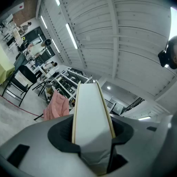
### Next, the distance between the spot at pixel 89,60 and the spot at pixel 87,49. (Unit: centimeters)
66.1

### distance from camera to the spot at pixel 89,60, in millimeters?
2679

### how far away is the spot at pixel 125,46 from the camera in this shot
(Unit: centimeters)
106.3

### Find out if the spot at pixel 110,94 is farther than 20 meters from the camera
no

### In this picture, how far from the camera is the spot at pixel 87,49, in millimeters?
2120

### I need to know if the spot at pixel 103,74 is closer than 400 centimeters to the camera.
yes

